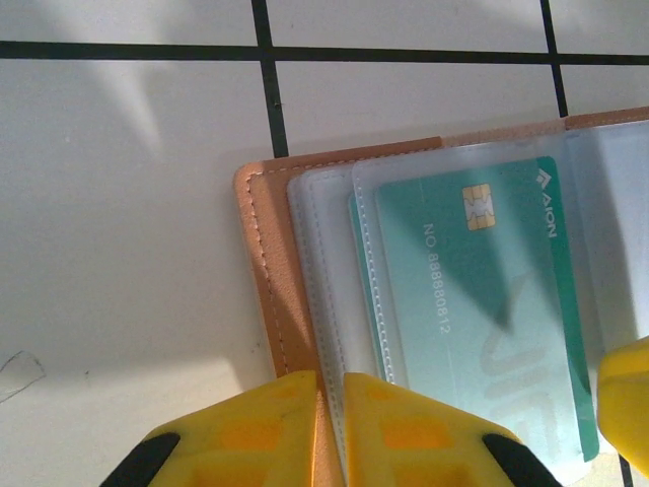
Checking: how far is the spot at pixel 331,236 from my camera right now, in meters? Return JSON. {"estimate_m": 0.101}
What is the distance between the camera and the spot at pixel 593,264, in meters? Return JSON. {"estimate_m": 0.122}
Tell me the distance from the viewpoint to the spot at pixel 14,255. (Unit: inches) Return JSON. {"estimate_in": 3.3}
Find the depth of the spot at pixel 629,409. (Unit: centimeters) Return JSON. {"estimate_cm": 9.0}
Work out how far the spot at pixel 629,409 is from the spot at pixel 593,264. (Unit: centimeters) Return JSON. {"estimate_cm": 4.7}
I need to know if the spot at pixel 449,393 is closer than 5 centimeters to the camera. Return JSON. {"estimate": false}
